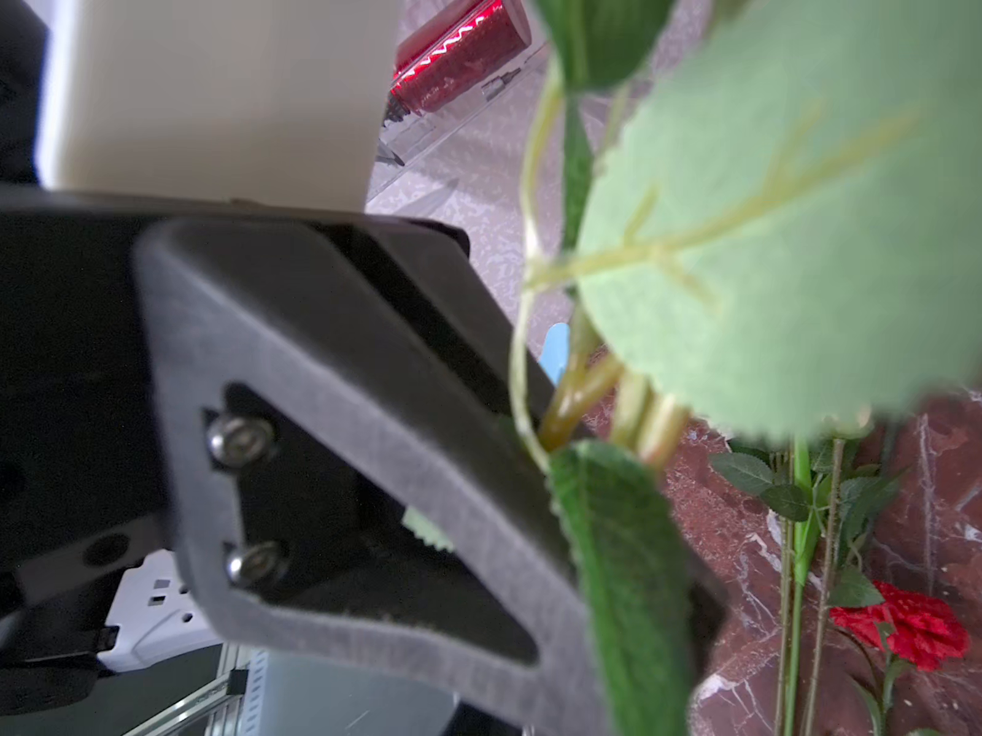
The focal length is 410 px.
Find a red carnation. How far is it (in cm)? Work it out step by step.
Position in the image: (931, 637)
Edge pixels: (890, 648), (916, 593)
Apparent span = sqrt((916 - 890)^2 + (648 - 593)^2) = 61 px
True span: about 4.2 cm
Distance from the camera = focal length * true span / apparent span = 410 * 4.2 / 61 = 28.2 cm
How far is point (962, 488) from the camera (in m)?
0.32
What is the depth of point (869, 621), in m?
0.28
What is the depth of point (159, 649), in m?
0.27
